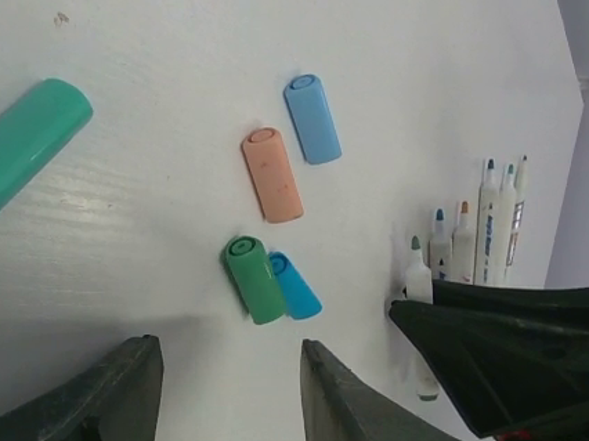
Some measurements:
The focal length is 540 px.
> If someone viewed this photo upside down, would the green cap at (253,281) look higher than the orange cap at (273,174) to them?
Yes.
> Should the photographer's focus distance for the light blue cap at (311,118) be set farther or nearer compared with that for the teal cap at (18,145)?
Farther.
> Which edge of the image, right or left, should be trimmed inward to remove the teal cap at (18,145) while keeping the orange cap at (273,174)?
Left.
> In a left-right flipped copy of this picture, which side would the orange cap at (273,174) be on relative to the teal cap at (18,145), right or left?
Left.
